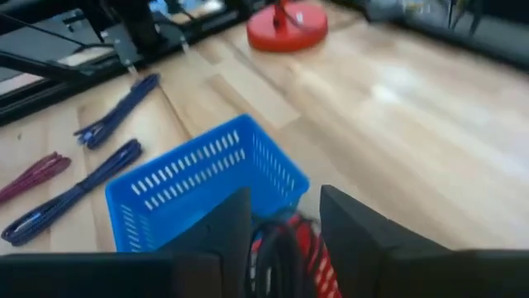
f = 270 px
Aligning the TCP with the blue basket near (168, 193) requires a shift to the left.
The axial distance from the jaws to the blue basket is 15.1 cm.
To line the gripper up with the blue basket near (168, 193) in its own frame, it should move 10.9 cm to the left and 8.4 cm down.
